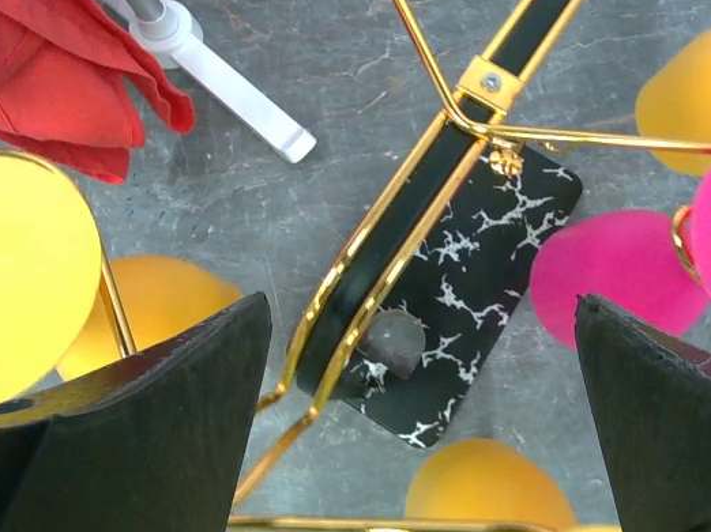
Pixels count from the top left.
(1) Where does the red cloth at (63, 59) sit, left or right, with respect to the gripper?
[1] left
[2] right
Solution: [1]
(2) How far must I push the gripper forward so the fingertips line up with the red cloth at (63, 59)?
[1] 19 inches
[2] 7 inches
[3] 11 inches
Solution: [2]
